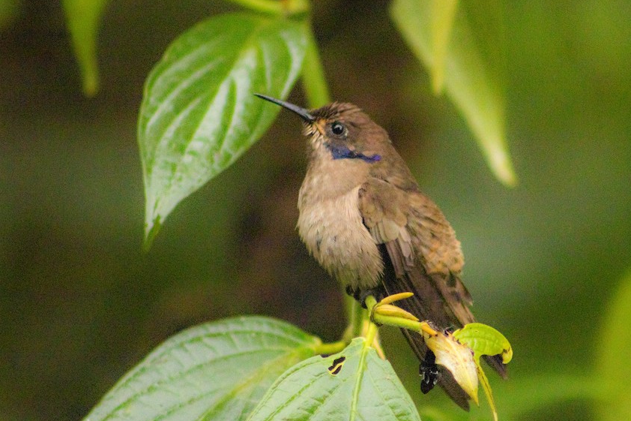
1. Estimate the physical length of the brown hummingbird @ (379, 228) from the picture.
~4.1 inches
2. the brown hummingbird @ (379, 228), width
~1.4 inches
3. i need the depth for the brown hummingbird @ (379, 228)
~13.8 inches
